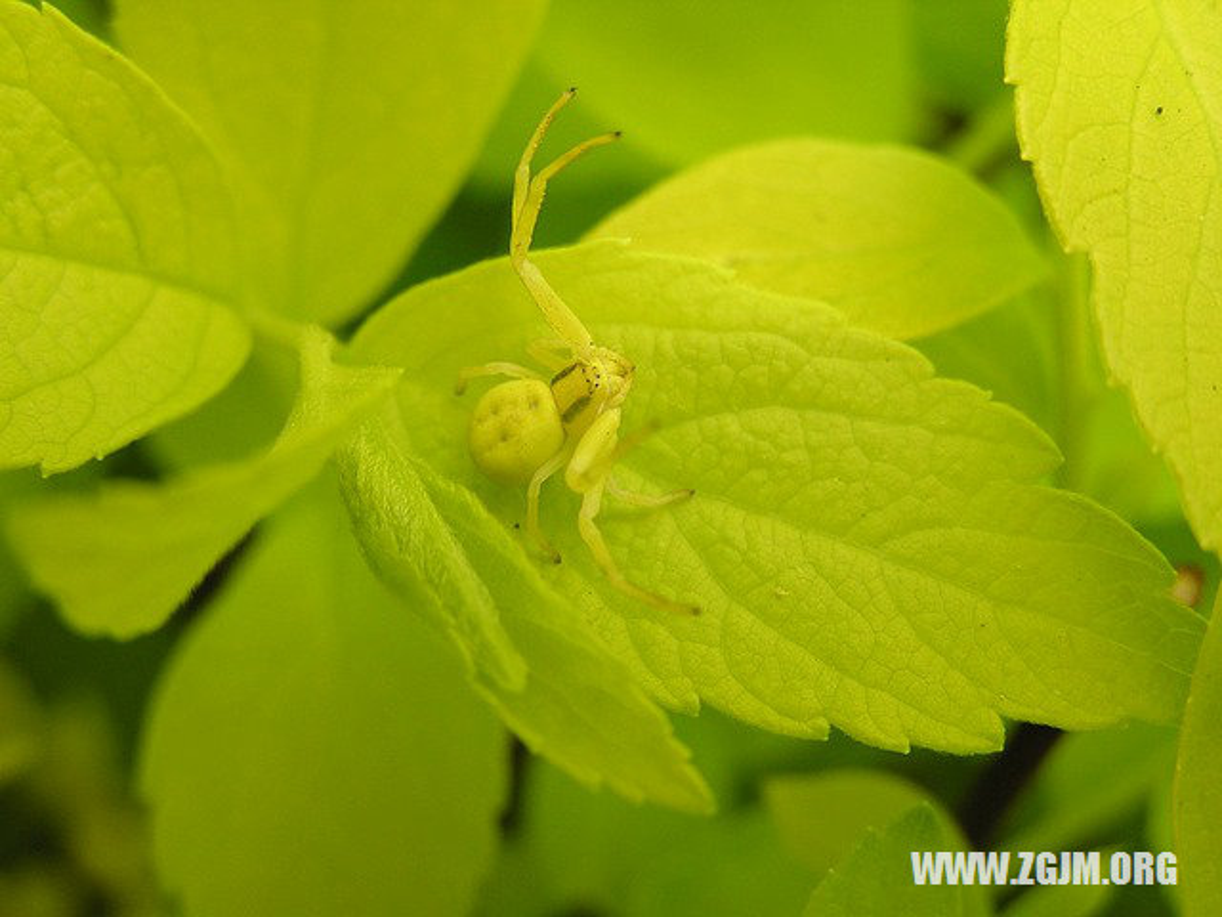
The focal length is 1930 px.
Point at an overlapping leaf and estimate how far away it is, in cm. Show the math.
Pixel: (808, 518)
Edge pixels: (379, 318), (1180, 690)
Size in pixels = √((1180 - 379)² + (690 - 318)²) = 883 px
Physical size ≈ 3.8 cm
Distance = focal length · physical size / size in pixels = 1930 · 3.8 / 883 = 8.3 cm
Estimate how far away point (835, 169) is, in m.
0.100
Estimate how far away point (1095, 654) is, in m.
0.080
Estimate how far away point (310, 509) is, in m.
0.108
